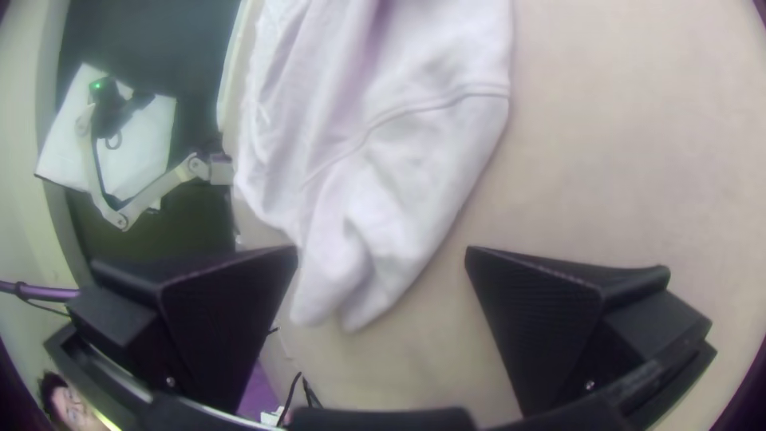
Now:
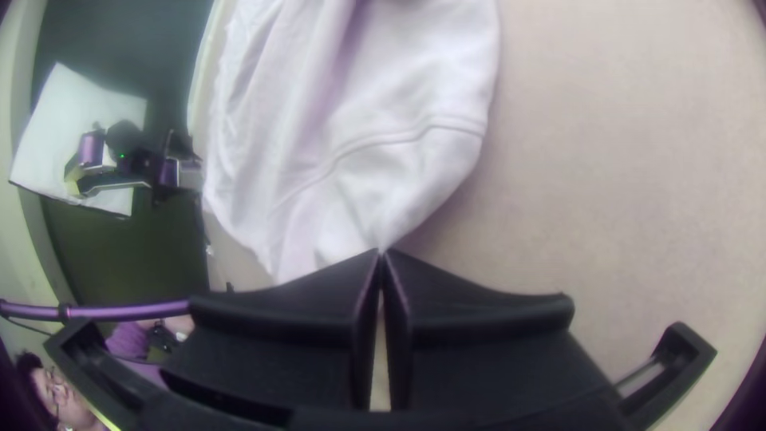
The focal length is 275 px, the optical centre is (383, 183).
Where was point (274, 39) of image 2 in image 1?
[306, 28]
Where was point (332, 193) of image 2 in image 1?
[364, 161]
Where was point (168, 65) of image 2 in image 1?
[197, 64]
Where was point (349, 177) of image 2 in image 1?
[383, 145]
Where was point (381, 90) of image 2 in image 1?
[409, 63]
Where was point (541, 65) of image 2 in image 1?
[549, 30]
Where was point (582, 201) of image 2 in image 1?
[597, 147]
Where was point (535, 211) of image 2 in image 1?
[554, 159]
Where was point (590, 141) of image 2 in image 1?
[599, 92]
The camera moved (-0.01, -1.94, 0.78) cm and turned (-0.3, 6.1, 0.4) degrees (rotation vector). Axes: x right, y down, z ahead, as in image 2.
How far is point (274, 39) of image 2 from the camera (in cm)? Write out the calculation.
Match in image 1: (306, 28)
Lens distortion: too large to triangulate
Estimated depth ~ 19.5 cm
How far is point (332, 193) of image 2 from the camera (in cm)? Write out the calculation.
Match in image 1: (364, 161)
Lens distortion: small
Corrected for the turn = (364, 161) rotated by (0.3, -6.1, -0.4) degrees = (334, 159)
Shift in y = 159 - 193 = -34 px
Pixels from centre = 159 - 183 = -24 px
Depth = (focal length * move down - pixels from centre * move ahead) / shift = (275 * (-1.94) - (-24) * 0.78) / (-34) = (-533.5 - (-18.72)) / (-34) = -514.78 / (-34) = 15.1 cm
